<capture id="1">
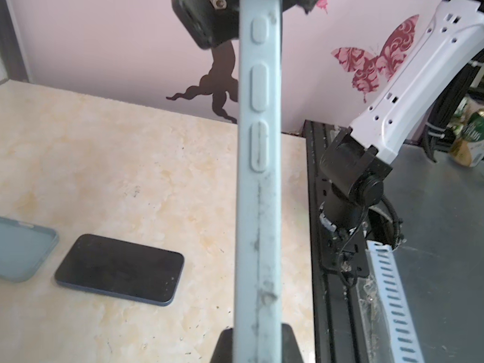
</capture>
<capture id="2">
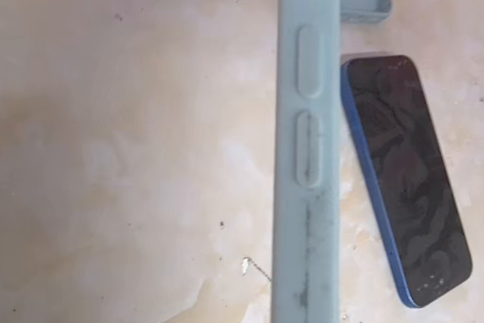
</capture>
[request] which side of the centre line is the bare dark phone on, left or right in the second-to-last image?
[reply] left
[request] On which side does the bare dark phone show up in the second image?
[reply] right
